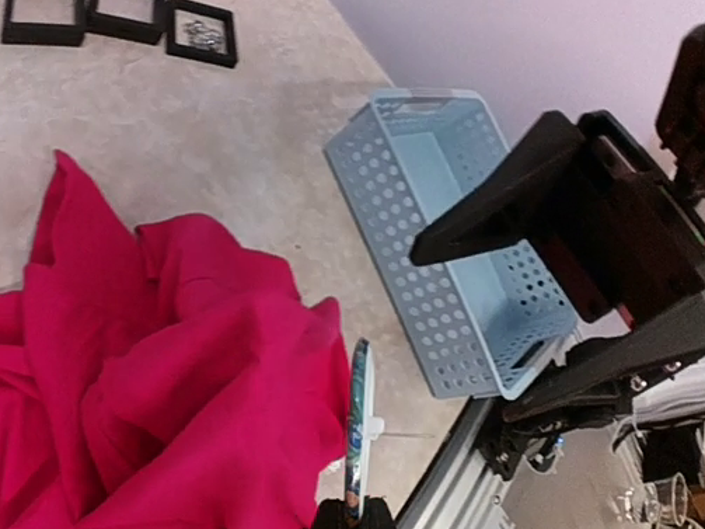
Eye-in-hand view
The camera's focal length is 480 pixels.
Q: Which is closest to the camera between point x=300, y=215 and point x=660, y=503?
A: Point x=300, y=215
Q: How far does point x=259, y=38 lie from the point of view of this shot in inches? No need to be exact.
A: ~18 inches
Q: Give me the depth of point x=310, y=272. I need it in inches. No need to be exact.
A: ~16 inches
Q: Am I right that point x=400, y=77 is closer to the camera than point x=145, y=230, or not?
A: No
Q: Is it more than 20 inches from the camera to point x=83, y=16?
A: No
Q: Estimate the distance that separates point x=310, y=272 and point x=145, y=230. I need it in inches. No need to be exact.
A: ~6 inches
